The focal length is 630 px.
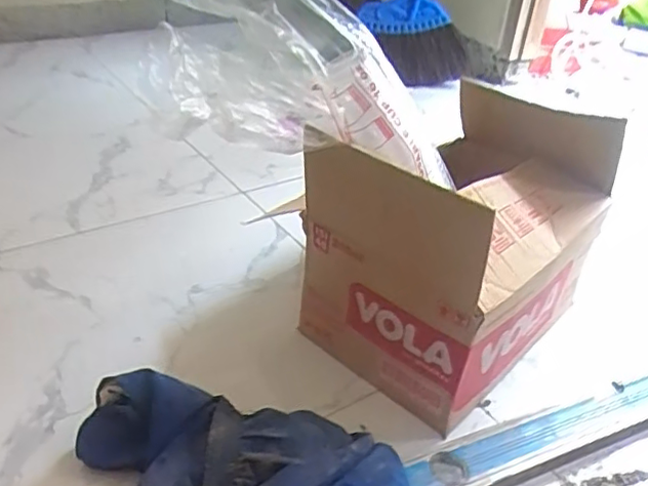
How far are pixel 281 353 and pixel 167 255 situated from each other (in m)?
0.247

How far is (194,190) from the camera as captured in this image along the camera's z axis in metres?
1.063

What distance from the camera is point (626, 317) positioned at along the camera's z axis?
0.923m

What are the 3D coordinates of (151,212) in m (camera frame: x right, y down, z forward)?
(-0.279, -0.049, 1.015)

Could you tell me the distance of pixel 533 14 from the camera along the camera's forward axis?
152.0 centimetres

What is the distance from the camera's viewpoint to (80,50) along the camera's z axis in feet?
4.782

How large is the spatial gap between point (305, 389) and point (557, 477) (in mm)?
289

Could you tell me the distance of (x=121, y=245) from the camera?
0.929 metres

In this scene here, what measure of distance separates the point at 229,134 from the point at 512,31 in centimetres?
118.5

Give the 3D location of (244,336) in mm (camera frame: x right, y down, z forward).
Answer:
(-101, 119, 800)

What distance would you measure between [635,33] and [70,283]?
2.197 metres

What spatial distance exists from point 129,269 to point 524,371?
550 mm

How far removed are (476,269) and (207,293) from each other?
1.391ft

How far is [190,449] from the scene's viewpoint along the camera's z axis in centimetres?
60.9

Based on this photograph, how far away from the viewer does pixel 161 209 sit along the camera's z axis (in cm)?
101.1

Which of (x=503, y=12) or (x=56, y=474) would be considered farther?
(x=503, y=12)

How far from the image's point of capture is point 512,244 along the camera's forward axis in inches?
26.21

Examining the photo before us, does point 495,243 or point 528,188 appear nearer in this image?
point 495,243

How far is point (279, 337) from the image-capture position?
797 mm

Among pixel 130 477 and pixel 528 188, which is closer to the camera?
pixel 130 477

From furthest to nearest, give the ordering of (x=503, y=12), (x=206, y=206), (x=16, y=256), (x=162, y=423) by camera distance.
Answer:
(x=503, y=12)
(x=206, y=206)
(x=16, y=256)
(x=162, y=423)

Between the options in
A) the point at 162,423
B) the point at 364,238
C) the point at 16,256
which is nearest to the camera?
the point at 162,423

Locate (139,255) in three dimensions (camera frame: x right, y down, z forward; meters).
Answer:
(-0.268, 0.019, 0.916)
